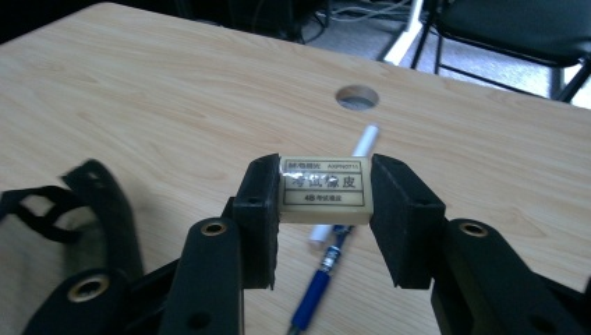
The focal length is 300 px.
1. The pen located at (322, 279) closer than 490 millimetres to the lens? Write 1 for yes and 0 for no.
1
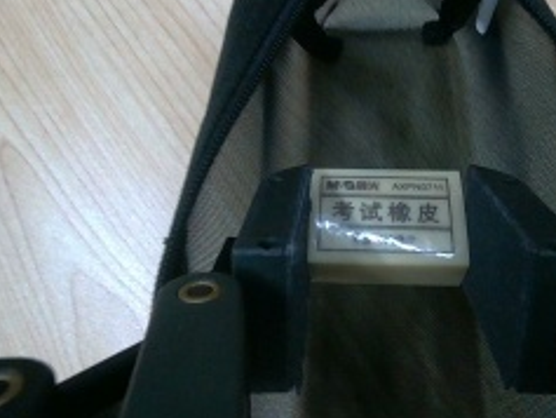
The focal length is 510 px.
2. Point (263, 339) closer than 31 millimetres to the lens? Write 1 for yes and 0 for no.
0
